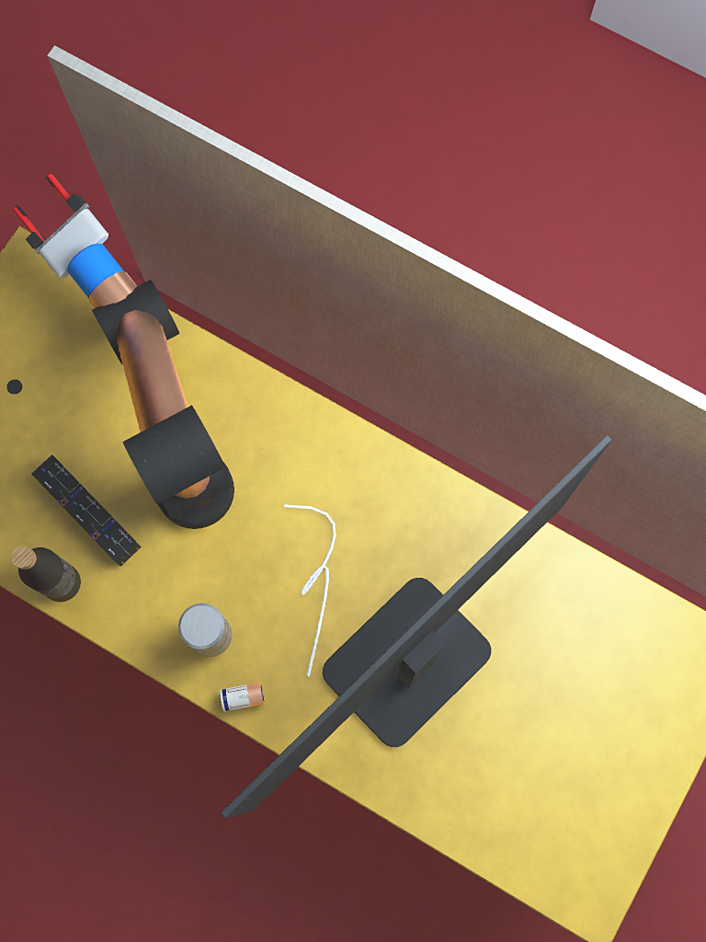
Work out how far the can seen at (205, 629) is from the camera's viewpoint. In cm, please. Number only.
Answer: 180
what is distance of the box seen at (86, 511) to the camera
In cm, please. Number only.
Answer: 192
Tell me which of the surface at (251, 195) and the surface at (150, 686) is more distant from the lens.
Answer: surface at (150, 686)
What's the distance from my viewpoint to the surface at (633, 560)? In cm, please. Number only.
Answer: 262
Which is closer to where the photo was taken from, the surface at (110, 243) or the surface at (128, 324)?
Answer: surface at (128, 324)
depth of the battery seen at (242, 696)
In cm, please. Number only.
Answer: 186
